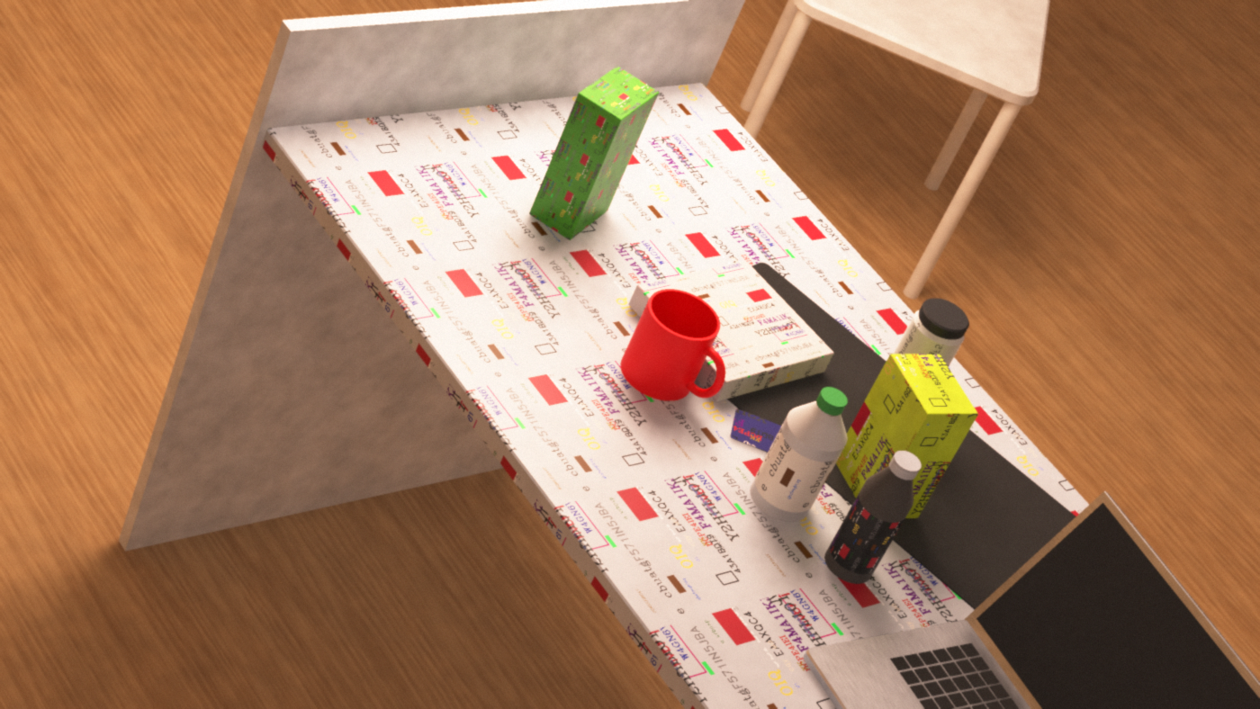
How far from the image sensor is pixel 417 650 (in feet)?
10.935

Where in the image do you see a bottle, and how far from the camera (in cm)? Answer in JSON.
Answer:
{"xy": [873, 520], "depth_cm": 256.9}

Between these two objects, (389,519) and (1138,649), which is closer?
(1138,649)

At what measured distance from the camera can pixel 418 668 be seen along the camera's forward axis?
3.309 m

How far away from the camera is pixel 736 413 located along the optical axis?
2.769 metres

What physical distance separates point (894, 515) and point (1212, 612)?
5.302 feet

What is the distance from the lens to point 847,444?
2.745m

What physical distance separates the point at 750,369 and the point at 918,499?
0.241 m

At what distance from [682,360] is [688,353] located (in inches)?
0.46

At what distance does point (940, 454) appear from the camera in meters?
2.674

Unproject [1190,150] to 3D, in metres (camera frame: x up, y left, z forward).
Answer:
(0.426, -1.169, 5.188)

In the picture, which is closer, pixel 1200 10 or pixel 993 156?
pixel 993 156

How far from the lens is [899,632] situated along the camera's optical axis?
2570mm

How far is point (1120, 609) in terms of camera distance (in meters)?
2.524

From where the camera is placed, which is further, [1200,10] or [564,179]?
[1200,10]

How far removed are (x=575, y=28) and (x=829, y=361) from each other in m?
0.540

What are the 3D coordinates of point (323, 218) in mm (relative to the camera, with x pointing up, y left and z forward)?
(154, 346, 2806)

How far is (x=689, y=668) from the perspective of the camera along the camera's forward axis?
243.8 cm
